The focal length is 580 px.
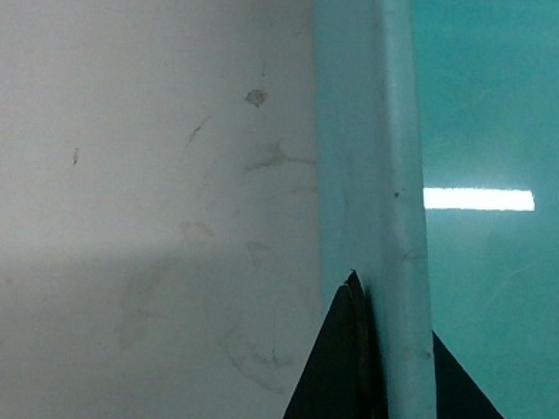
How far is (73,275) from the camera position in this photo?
0.510 ft

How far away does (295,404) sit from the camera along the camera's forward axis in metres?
0.070

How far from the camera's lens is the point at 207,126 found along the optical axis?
168mm

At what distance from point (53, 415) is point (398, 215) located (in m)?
0.117

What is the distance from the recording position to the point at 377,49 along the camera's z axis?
67 mm

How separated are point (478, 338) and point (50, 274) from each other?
0.116 metres

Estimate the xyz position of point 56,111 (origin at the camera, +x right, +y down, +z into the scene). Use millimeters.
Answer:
(-63, -28, 165)

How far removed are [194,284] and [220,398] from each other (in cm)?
3.0

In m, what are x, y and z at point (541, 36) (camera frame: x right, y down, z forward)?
(0.083, -0.055, 0.176)

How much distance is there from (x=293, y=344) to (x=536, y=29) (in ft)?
0.406

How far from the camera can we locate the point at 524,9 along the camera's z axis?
0.580 ft

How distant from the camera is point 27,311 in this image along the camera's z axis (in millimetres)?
153

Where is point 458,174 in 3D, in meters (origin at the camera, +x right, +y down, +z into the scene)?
(0.052, -0.010, 0.163)

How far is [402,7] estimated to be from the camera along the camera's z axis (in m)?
0.064

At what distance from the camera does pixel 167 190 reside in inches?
6.38

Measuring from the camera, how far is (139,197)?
0.161 metres

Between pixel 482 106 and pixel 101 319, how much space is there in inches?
4.85

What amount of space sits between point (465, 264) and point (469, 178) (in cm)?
2.5
